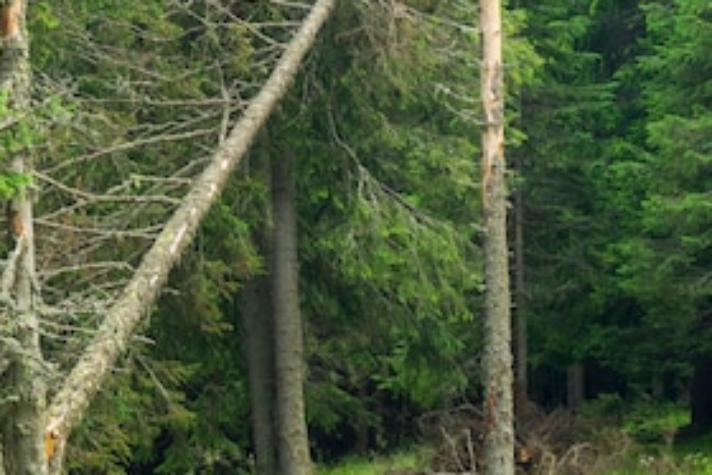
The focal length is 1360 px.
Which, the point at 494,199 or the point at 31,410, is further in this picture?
the point at 494,199

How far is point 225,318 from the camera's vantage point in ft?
64.1

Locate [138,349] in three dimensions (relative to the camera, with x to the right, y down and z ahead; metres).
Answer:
(-2.49, 1.28, 15.66)

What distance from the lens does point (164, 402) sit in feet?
55.2

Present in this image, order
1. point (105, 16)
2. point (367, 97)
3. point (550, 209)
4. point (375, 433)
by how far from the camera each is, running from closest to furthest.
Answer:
point (105, 16) < point (367, 97) < point (550, 209) < point (375, 433)

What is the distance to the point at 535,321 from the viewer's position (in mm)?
26226

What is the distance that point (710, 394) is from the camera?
25.0 m

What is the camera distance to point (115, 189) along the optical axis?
13.3m

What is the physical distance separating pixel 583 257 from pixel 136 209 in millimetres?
14124

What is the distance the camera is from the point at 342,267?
18249 mm

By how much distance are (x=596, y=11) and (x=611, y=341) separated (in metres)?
6.53

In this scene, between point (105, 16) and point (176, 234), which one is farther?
point (105, 16)

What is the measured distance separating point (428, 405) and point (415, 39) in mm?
10553

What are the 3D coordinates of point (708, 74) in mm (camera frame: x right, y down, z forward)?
(5509, -2546, 21167)

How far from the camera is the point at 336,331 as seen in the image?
21.0m

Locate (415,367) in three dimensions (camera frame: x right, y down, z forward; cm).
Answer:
(93, 201, 2117)

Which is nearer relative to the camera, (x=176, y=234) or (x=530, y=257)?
(x=176, y=234)

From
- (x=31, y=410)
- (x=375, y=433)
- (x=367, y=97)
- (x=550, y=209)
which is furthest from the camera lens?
(x=375, y=433)

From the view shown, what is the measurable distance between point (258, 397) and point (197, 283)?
3.70 meters

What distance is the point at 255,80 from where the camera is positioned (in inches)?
647

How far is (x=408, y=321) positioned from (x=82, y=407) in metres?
8.90

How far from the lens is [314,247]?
19.3m

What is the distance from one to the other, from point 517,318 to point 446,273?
7.65 meters
